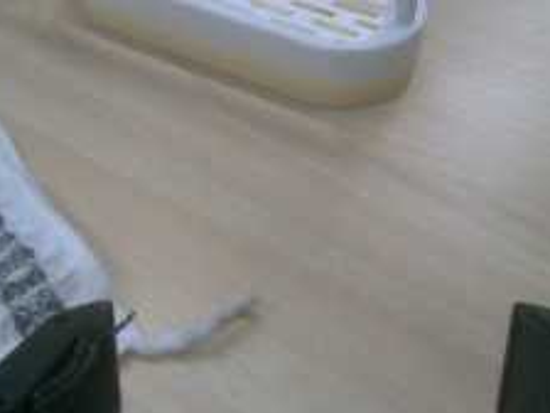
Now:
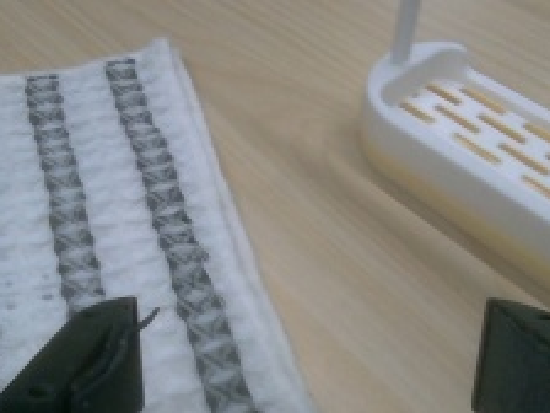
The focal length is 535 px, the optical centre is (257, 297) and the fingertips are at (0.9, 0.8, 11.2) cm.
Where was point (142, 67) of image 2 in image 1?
out of view
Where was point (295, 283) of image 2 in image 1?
[21, 107]
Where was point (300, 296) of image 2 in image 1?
[25, 114]
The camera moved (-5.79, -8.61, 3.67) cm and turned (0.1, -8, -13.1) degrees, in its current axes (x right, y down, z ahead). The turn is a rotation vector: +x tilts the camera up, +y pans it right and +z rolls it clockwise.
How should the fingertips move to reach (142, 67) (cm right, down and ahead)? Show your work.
In image 1: out of view, so can't triangulate
Depth ≈ 25.1 cm
Right of the camera = (x - centre x) · depth / focal length = (142 - 257) · 25.1 / 535 = -5.4 cm
Down from the camera = (y - centre y) · depth / focal length = (67 - 297) · 25.1 / 535 = -10.8 cm
Offset = (right, down, depth) - fingertips = (-5.4, -10.8, 25.1) - (0.9, 0.8, 11.2) = (-6.3, -11.6, 13.9) cm
Would the fingertips close on that exact spot? no
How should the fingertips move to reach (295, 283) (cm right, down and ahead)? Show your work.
In image 1: (21, 107)
Lens distortion: small
Without the rotation = (21, 107) rotated by (-0.1, 8, 13.1) degrees = (151, 78)
Parallax in y = 78 - 283 = -205 px
Pixels from centre = 78 - 297 = -219 px
Depth = (focal length · move down - pixels from centre · move ahead) / parallax = (535 · (-8.61) - (-219) · 3.67) / (-205) = (-4606.35 - (-803.73)) / (-205) = -3802.62 / (-205) = 18.5 cm
Right of the camera = (x - centre x) · depth / focal length = (295 - 257) · 18.5 / 535 = 1.3 cm
Down from the camera = (y - centre y) · depth / focal length = (283 - 297) · 18.5 / 535 = -0.5 cm
Offset = (right, down, depth) - fingertips = (1.3, -0.5, 18.5) - (0.9, 0.8, 11.2) = (0.4, -1.3, 7.3) cm
Would the fingertips close on that exact spot? no
